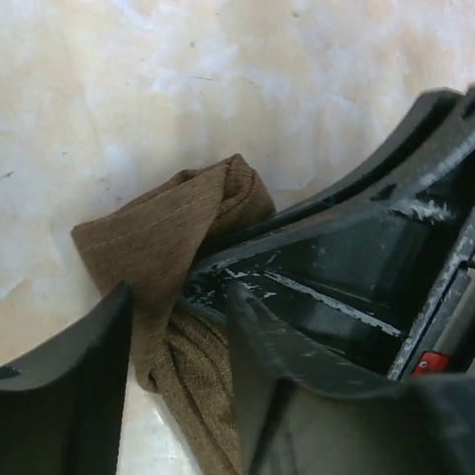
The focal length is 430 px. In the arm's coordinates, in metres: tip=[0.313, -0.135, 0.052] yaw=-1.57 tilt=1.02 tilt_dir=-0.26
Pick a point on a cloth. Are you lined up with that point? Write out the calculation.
Cloth: pixel (140, 242)
Spot straight below the gripper: (176, 292)
Offset right in the image ≈ -0.012 m
Offset up in the image ≈ 0.018 m
Image right, in the arm's axes = (cos(yaw), sin(yaw)) = (cos(-1.57), sin(-1.57)) = (0.001, -1.000)
Image up, in the arm's axes = (-sin(yaw), cos(yaw)) = (1.000, 0.001)
Move = offset right × image right + offset up × image up = -0.012 × (0.001, -1.000) + 0.018 × (1.000, 0.001) = (0.018, 0.012) m
Target = tip + move = (0.313, -0.135) + (0.018, 0.012) = (0.331, -0.123) m
Length of the move = √(0.018² + 0.012²) = 0.022 m
Lined up (within 0.02 m)? 0.022 ≥ 0.02, so no
